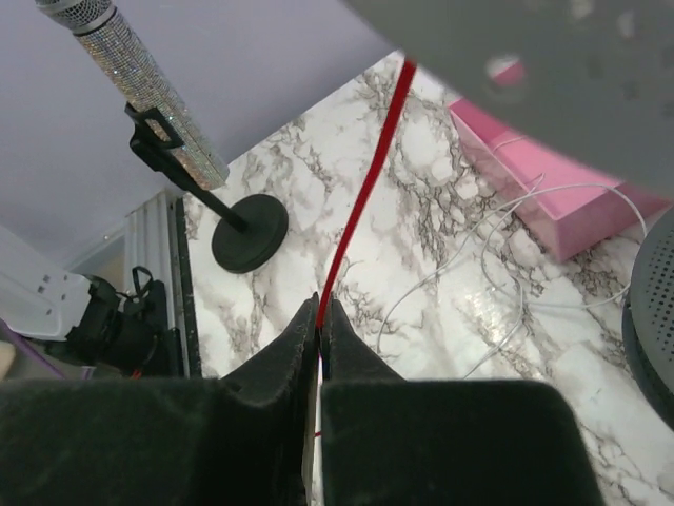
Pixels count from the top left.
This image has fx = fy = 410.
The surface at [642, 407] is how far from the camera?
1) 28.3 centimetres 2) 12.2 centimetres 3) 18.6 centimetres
1
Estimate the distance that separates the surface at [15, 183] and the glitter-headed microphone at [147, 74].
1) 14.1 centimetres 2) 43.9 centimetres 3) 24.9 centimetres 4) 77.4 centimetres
2
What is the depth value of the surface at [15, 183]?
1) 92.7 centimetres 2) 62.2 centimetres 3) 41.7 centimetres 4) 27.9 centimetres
2
